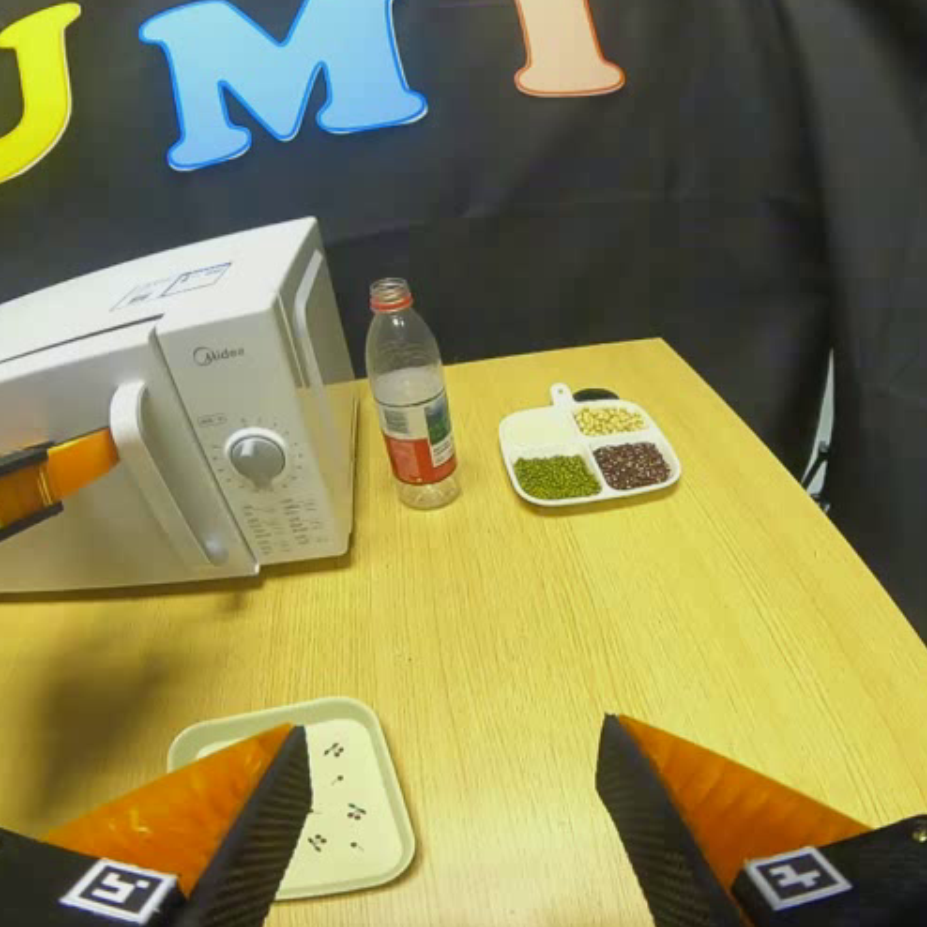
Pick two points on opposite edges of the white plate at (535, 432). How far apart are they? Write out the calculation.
Actual size ≈ 16.0 cm
Edges: (501, 454), (660, 430)
Size in pixels = √((660 − 501)² + (454 − 430)²) = 161 px
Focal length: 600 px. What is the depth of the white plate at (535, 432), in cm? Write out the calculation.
Depth = focal length × actual size ÷ size in pixels = 600 × 16.0 ÷ 161 = 59.6 cm
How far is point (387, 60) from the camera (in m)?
0.535
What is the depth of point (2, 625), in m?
0.465
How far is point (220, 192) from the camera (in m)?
0.599
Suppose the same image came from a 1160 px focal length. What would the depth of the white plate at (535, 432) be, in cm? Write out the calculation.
Depth = focal length × actual size ÷ size in pixels = 1160 × 16.0 ÷ 161 = 115.3 cm
